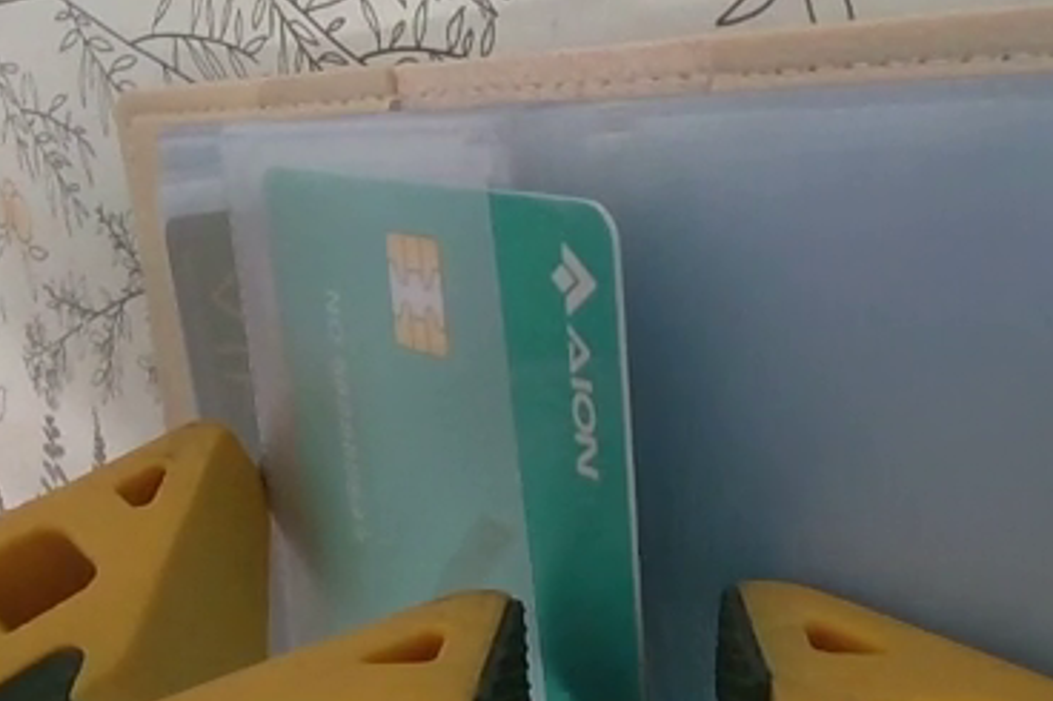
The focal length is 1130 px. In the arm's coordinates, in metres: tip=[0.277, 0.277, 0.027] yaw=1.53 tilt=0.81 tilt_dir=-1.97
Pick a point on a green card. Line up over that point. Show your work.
Green card: at (473, 379)
Spot straight below the gripper: (666, 619)
Offset right in the picture ≈ -0.024 m
Offset up in the picture ≈ 0.016 m
Picture right, in the arm's axes = (cos(yaw), sin(yaw)) = (cos(1.53), sin(1.53)) = (0.041, 0.999)
Picture up, in the arm's axes = (-sin(yaw), cos(yaw)) = (-0.999, 0.041)
Move = offset right × picture right + offset up × picture up = -0.024 × (0.041, 0.999) + 0.016 × (-0.999, 0.041) = (-0.017, -0.023) m
Goal = tip + move = (0.277, 0.277) + (-0.017, -0.023) = (0.260, 0.254) m
Length of the move = √((-0.017)² + (-0.023)²) = 0.029 m
Lined up before the move (within 0.02 m)? 0.029 ≥ 0.02, so no
